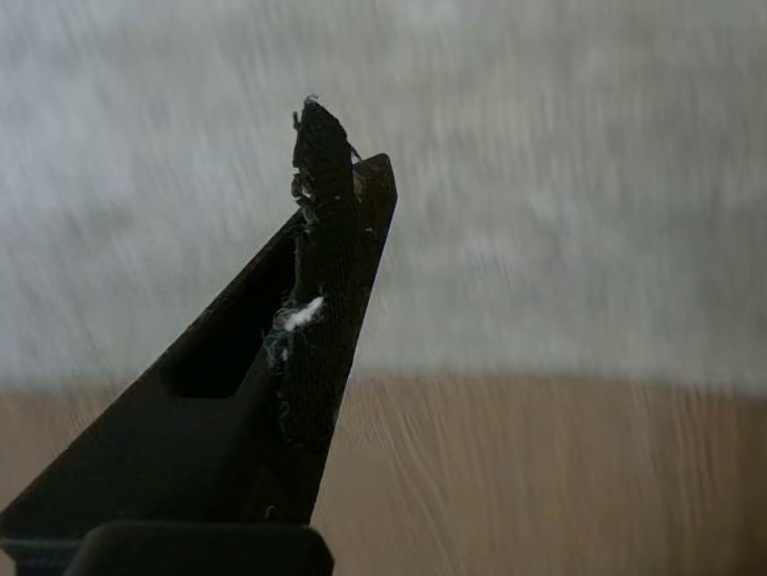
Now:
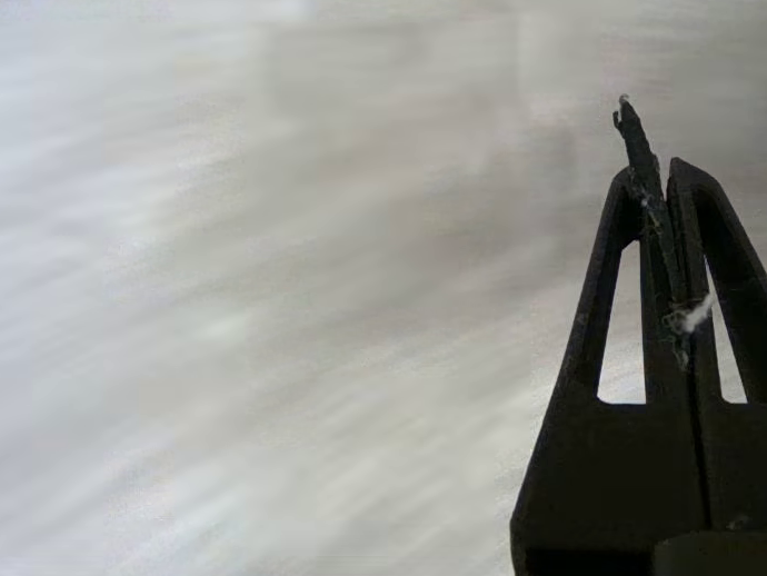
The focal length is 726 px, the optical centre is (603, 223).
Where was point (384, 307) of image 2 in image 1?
[526, 34]
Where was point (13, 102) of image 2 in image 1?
out of view
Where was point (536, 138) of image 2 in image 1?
out of view
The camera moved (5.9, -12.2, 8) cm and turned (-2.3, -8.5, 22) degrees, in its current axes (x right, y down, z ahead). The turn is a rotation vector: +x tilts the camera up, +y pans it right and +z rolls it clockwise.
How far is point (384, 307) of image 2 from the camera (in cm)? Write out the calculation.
Match in image 1: (526, 34)
Lens distortion: small
With the camera's turn undone = (526, 34) rotated by (2.3, 8.5, -22) degrees = (561, 28)
Parallax in y = 28 - 307 = -279 px
Pixels from centre = 28 - 223 = -195 px
Depth = (focal length × move down - pixels from centre × move ahead) / parallax = (726 × (-12.2) - (-195) × 8) / (-279) = (-8857.2 - (-1560)) / (-279) = -7297.2 / (-279) = 26.2 cm
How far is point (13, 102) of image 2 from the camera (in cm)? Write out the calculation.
Match in image 1: out of view, so can't triangulate
Estimated depth ≈ 20.8 cm
